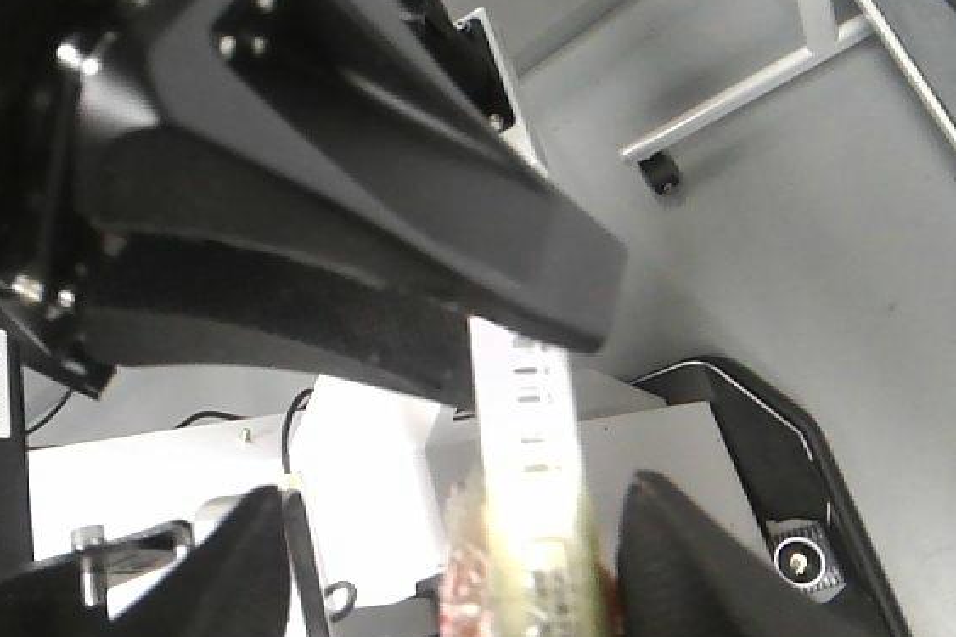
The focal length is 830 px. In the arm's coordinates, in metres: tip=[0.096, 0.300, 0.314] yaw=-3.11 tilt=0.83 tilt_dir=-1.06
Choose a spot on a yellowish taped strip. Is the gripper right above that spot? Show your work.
Yellowish taped strip: at (528, 569)
Going straight down, the gripper lands at: (465, 541)
Error right in the picture: about 0.013 m
Error up in the picture: about -0.005 m
Picture right, in the arm's axes = (cos(yaw), sin(yaw)) = (cos(-3.11), sin(-3.11)) = (-1.000, -0.032)
Picture up, in the arm's axes = (-sin(yaw), cos(yaw)) = (0.032, -1.000)
Move = error right * picture right + error up * picture up = 0.013 * (-1.000, -0.032) + (-0.005) * (0.032, -1.000) = (-0.013, 0.005) m
New position = tip + move = (0.096, 0.300) + (-0.013, 0.005) = (0.083, 0.305) m
Distance to move = sqrt((-0.013)^2 + 0.005^2) = 0.014 m
Lined up (within 0.02 m)? 0.014 < 0.02, so yes
